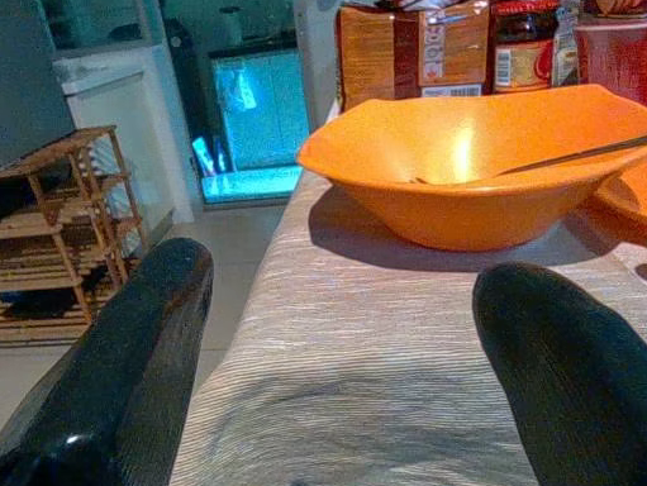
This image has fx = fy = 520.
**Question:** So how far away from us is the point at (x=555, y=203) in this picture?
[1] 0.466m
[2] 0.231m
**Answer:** 2

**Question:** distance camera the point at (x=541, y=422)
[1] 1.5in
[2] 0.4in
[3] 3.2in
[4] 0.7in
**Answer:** 3

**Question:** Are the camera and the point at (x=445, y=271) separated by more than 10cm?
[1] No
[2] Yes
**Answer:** 2

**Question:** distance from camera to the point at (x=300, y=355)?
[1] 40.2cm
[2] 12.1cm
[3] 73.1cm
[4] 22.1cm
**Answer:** 4

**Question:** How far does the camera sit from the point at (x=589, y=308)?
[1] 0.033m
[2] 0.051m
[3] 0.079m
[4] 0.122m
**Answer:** 3

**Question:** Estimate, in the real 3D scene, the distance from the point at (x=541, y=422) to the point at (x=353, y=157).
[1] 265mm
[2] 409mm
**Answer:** 1

